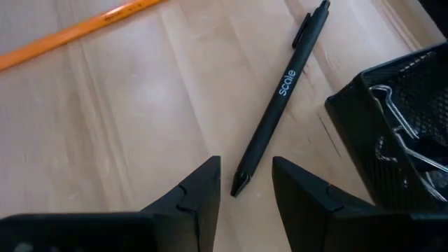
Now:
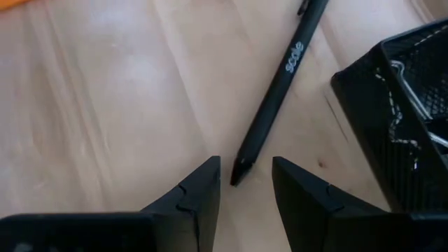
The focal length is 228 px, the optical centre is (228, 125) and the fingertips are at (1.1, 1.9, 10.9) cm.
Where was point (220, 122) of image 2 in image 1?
[223, 139]
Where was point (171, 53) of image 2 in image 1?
[182, 81]
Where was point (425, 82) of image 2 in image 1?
[413, 105]
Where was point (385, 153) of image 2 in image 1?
[373, 170]
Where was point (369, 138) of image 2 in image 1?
[359, 156]
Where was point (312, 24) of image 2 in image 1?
[305, 55]
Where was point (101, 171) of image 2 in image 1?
[122, 184]
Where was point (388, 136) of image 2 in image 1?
[375, 155]
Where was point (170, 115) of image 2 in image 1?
[180, 133]
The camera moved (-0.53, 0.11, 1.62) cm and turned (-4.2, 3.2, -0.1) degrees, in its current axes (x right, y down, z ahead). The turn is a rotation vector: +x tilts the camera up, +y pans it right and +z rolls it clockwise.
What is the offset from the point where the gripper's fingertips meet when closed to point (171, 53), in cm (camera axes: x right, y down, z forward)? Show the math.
Same point in image 1: (182, 81)
Lens distortion: small
Corrected for the turn = (182, 81) rotated by (4.2, -3.2, 0.1) degrees = (168, 63)
Shift in y = 63 - 53 = 10 px
Pixels from centre = 63 - 125 = -62 px
Depth = (focal length × move down - pixels from centre × move ahead) / shift = (228 × 0.11 - (-62) × 1.62) / 10 = (25.08 - (-100.44)) / 10 = 125.52 / 10 = 12.6 cm
Right of the camera = (x - centre x) × depth / focal length = (171 - 228) × 12.6 / 228 = -3.1 cm
Down from the camera = (y - centre y) × depth / focal length = (53 - 125) × 12.6 / 228 = -4.0 cm
From the fingertips = (right, down, depth) - fingertips = (-3.1, -4.0, 12.6) - (1.1, 1.9, 10.9) = (-4.2, -5.9, 1.7) cm
If I closed now, would that point be between the fingertips? no
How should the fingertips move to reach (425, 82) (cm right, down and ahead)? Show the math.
Same point in image 1: (413, 105)
Lens distortion: small
Corrected for the turn = (413, 105) rotated by (4.2, -3.2, 0.1) degrees = (394, 90)
Shift in x = 394 - 425 = -31 px
Pixels from centre = 394 - 228 = 166 px
Depth = (focal length × move right - pixels from centre × move ahead) / shift = (228 × (-0.53) - 166 × 1.62) / (-31) = (-120.84 - 268.92) / (-31) = -389.76 / (-31) = 12.6 cm
Right of the camera ≈ 11.1 cm
Down from the camera ≈ -2.4 cm
From the fingertips = (right, down, depth) - fingertips = (11.1, -2.4, 12.6) - (1.1, 1.9, 10.9) = (10.0, -4.3, 1.7) cm
If I closed now, would that point be between the fingertips? no
